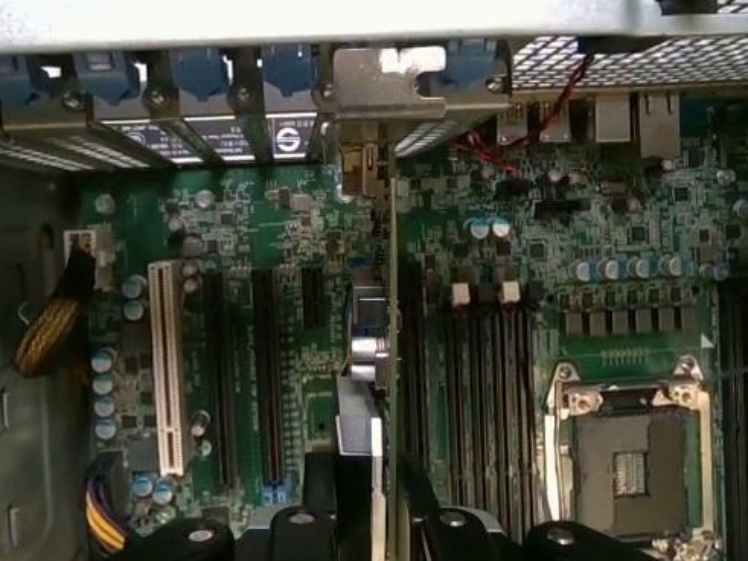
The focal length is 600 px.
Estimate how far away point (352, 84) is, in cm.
13.9
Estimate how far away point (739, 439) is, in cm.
26.3
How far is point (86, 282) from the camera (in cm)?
19.5
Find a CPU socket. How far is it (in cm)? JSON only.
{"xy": [629, 453], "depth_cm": 26.2}
